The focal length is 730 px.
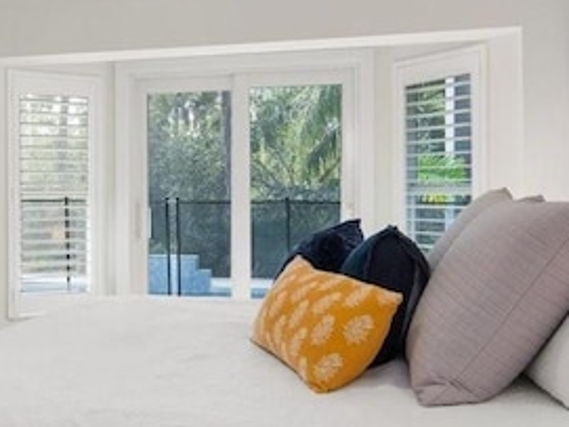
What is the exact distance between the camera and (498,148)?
452cm

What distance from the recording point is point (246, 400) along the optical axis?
57.4 inches

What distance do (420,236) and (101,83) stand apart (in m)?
2.44

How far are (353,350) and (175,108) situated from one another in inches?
155

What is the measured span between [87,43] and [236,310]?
2.37m

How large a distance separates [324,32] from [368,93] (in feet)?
3.39

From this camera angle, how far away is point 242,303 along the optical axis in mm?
2937

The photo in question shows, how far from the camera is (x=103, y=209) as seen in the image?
5.18 m

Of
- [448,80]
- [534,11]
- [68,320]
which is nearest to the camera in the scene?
[68,320]

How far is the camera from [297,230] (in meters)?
5.22

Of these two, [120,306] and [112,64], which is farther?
[112,64]

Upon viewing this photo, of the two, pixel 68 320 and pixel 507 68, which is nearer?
pixel 68 320

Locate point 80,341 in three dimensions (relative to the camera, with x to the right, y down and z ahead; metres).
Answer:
(-0.58, 0.37, 2.01)

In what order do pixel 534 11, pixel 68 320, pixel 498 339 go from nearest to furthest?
pixel 498 339, pixel 68 320, pixel 534 11

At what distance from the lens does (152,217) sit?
5.30 meters

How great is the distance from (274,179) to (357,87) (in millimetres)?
840

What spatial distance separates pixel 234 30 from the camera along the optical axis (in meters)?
4.23

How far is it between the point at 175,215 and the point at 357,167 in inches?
52.3

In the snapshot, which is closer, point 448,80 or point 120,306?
point 120,306

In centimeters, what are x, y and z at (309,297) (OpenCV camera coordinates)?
(5, 21, 181)

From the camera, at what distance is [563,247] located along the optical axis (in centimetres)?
160

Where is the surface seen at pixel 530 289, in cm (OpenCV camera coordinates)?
(48, 16, 158)

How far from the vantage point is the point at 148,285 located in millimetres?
5296
